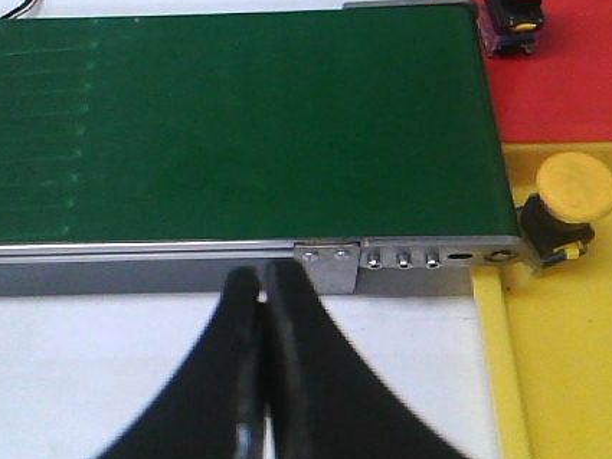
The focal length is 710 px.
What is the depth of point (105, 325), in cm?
39.9
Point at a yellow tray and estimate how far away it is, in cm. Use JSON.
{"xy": [604, 341], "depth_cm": 37.7}
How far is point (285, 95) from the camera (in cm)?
39.2
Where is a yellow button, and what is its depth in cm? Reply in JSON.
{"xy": [578, 187], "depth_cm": 34.5}
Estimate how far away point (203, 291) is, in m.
0.404
